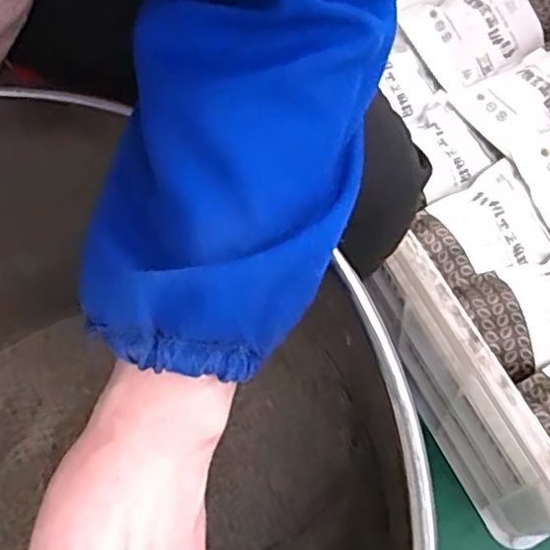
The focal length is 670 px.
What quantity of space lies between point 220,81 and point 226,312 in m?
0.11

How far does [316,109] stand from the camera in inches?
12.35

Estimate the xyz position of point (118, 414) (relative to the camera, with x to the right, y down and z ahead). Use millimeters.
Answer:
(-66, 59, 300)

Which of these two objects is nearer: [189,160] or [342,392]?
[189,160]

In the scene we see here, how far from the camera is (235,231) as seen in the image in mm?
313

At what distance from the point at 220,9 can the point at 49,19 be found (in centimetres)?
23.3

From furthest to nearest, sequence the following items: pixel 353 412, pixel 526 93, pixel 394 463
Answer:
pixel 526 93
pixel 353 412
pixel 394 463

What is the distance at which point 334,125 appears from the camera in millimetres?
319

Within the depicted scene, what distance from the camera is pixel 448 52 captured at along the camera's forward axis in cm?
78.7

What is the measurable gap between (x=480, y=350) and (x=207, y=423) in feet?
0.89

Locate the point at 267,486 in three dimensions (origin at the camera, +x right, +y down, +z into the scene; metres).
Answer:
(-0.004, 0.176, 0.579)

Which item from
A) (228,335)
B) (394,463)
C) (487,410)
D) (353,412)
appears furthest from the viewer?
(487,410)

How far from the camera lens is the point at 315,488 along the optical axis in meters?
0.54

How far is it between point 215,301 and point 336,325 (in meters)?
0.24

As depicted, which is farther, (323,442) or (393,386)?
(323,442)

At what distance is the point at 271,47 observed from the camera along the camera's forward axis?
30.0 centimetres

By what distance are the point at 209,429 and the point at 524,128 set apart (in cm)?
57.7

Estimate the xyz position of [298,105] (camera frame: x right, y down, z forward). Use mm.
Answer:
(11, -80, 311)

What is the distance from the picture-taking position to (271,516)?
0.56m

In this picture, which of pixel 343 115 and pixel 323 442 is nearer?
pixel 343 115

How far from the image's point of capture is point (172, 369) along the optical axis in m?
0.29

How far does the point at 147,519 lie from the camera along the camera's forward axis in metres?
0.30

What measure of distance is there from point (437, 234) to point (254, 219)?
0.40 meters
